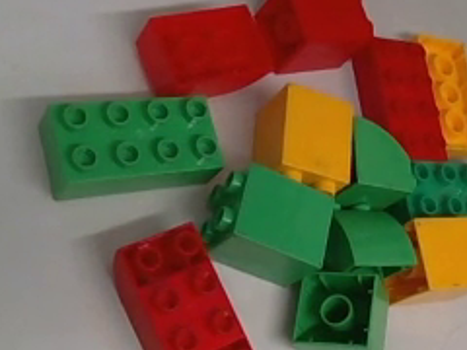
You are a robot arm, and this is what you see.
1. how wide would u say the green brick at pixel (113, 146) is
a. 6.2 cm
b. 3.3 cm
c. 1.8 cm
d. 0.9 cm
b
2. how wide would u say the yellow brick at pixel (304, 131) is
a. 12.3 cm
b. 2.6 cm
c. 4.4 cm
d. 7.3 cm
c
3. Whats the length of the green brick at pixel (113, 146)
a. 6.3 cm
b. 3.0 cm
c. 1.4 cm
a
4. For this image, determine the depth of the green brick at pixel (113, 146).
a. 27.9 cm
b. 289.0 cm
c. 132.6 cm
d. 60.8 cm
a
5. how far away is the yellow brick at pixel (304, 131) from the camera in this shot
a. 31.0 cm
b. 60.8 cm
a
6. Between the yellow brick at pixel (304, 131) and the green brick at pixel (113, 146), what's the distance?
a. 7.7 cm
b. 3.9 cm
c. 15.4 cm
a
